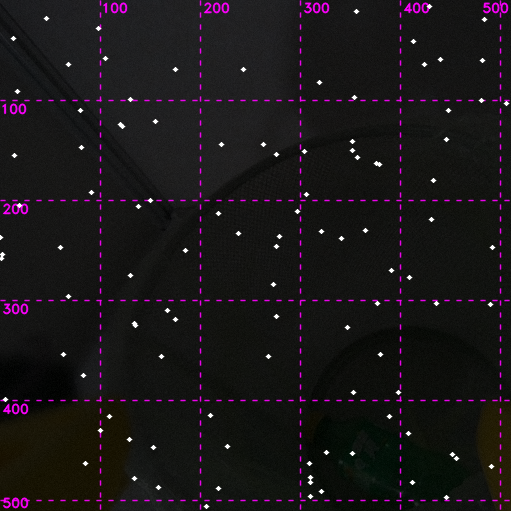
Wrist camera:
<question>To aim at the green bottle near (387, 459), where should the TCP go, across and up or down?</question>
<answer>right 7.4 centimeters; down 24.5 centimeters</answer>
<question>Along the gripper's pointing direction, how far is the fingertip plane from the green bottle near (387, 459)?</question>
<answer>~19.4 centimeters</answer>
